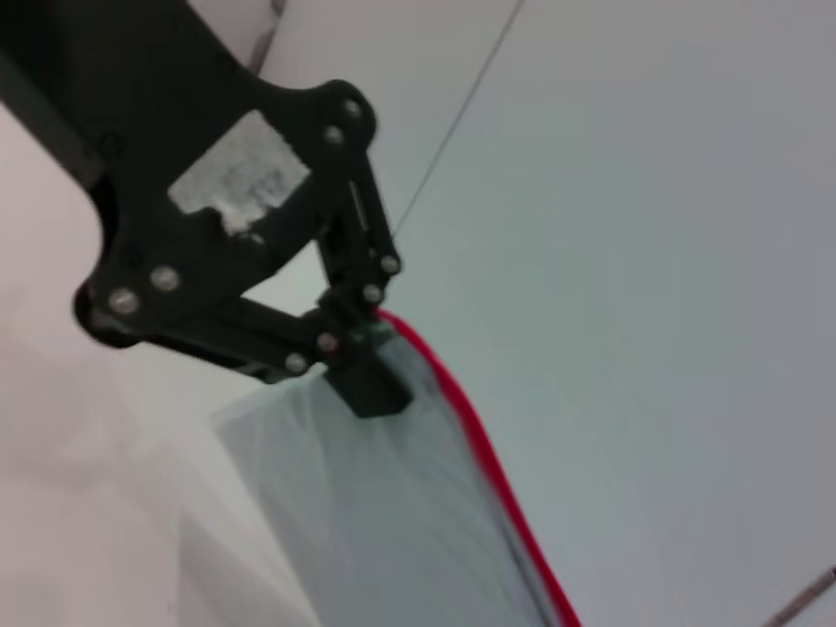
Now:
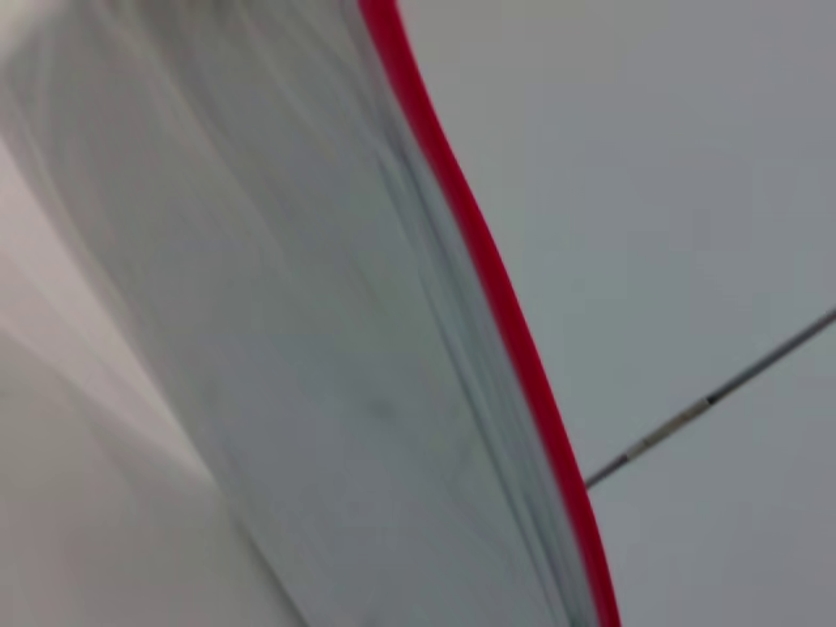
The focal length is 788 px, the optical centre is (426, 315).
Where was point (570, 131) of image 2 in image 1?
[659, 344]
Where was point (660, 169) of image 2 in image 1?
[750, 377]
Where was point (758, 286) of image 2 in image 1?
out of view
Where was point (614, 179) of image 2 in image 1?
[708, 388]
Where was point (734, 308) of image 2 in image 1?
out of view
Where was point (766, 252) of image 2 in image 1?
out of view
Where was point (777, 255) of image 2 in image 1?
out of view
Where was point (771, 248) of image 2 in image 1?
out of view
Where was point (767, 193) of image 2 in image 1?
out of view
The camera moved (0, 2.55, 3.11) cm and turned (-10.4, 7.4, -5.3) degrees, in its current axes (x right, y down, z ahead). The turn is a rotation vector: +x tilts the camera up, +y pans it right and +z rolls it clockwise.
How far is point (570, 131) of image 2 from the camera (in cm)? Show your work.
Same point in image 1: (659, 344)
Lens distortion: small
Corrected for the turn = (659, 344) rotated by (10.4, -7.4, 5.3) degrees = (556, 218)
Shift in y = 218 − 131 = 87 px
Pixels from centre = 218 − 315 = -97 px
Depth = (focal length × move down − pixels from centre × move ahead) ÷ shift = (788 × 2.55 − (-97) × 3.11) ÷ 87 = (2009.4 − (-301.67)) ÷ 87 = 2311.07 ÷ 87 = 26.6 cm
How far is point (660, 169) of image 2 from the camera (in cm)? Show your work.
Same point in image 1: (750, 377)
Lens distortion: small
Corrected for the turn = (750, 377) rotated by (10.4, -7.4, 5.3) degrees = (636, 258)
Shift in y = 258 − 169 = 89 px
Pixels from centre = 258 − 315 = -57 px
Depth = (focal length × move down − pixels from centre × move ahead) ÷ shift = (788 × 2.55 − (-57) × 3.11) ÷ 89 = (2009.4 − (-177.27)) ÷ 89 = 2186.67 ÷ 89 = 24.6 cm
